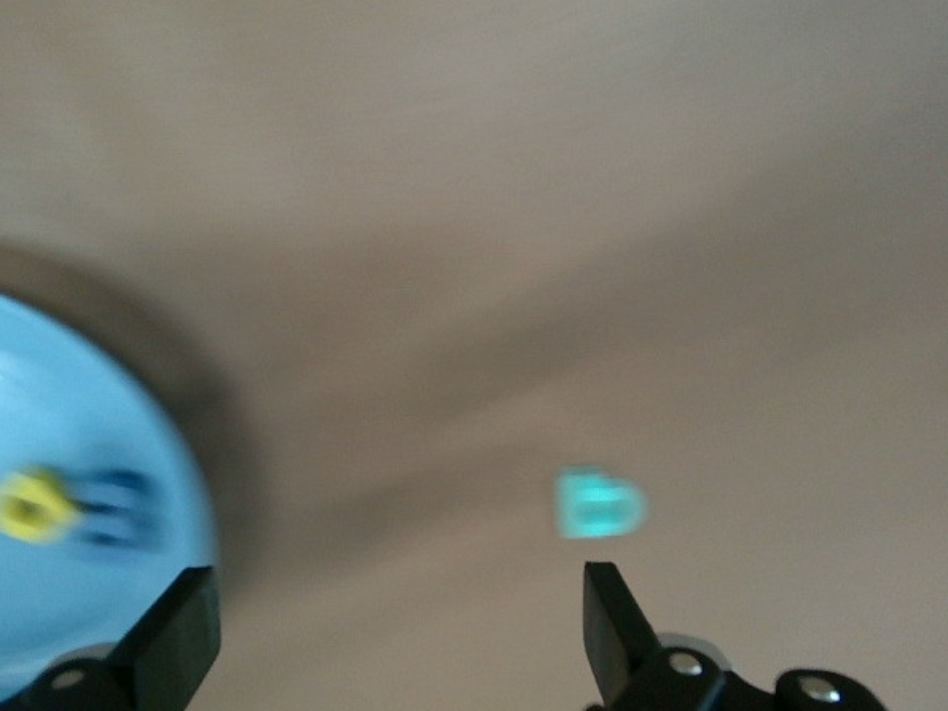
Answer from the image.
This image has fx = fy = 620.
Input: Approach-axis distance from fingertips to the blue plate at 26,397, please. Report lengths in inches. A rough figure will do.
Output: 2 inches
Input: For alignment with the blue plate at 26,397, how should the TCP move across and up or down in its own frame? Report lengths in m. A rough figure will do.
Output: left by 0.14 meters / up by 0.04 meters
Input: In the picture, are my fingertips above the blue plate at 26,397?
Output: no
